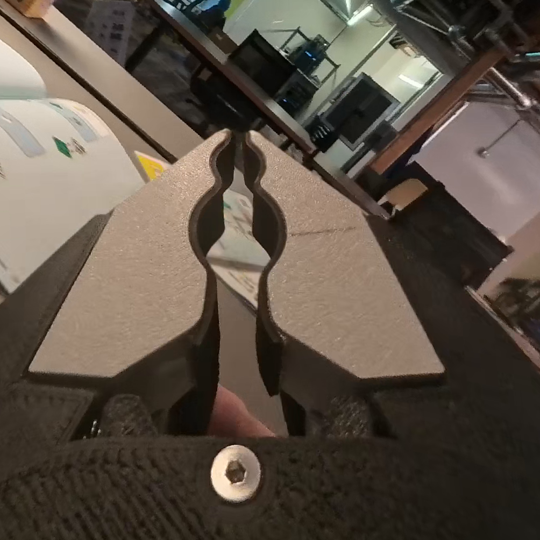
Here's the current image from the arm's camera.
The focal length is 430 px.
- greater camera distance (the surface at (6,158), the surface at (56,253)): The surface at (6,158)
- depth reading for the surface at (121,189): 29.0 cm
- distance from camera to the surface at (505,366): 7.3 cm
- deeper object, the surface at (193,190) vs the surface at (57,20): The surface at (57,20)
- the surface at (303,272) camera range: 8.5 cm
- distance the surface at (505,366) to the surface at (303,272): 3.4 cm
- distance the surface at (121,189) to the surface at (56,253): 22.0 cm
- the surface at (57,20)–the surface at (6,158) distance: 38.5 cm
